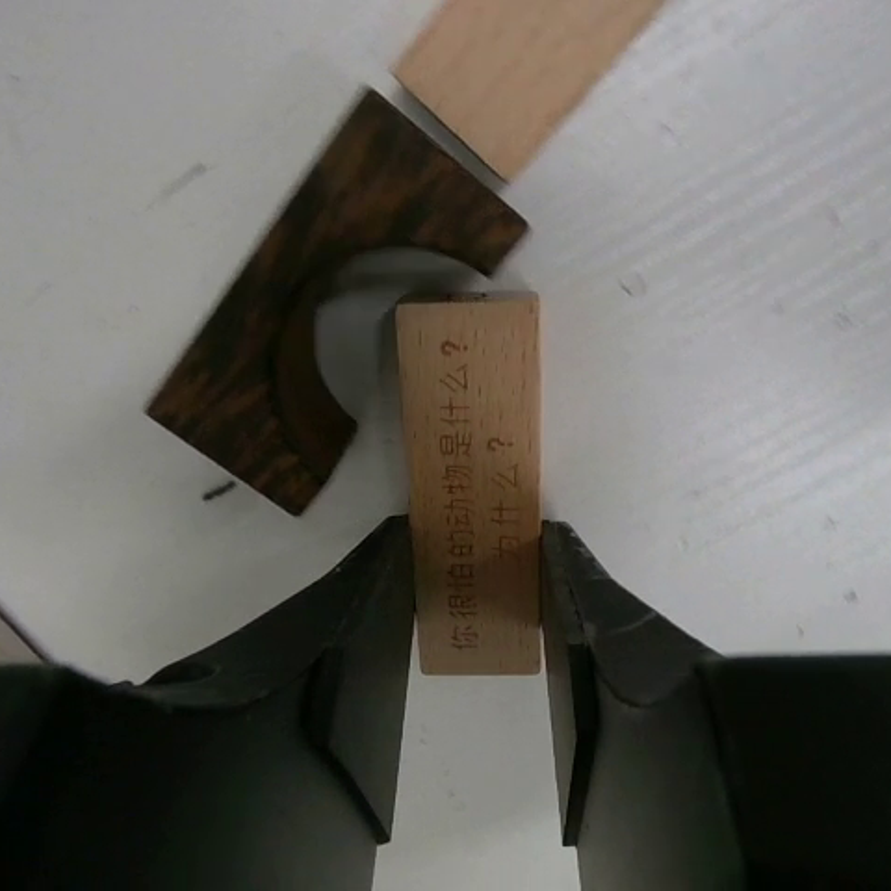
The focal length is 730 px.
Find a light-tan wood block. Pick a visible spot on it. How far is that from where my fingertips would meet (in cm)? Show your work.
Where the fingertips would meet: pixel (476, 535), depth ≈ 14.9 cm
Light-tan wood block: pixel (468, 348), depth ≈ 12.5 cm
Forward = object depth − fingertip depth = 12.5 − 14.9 = -2.4 cm
Right of the fingertips ≈ 0.0 cm
Down from the fingertips ≈ -3.5 cm
Straight-line distance = √(forward² + right² + down²) = √((-2.4)² + 0.0² + (-3.5)²) = 4.2 cm
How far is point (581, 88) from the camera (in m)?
0.11
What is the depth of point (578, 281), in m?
0.13
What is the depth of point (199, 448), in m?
0.11
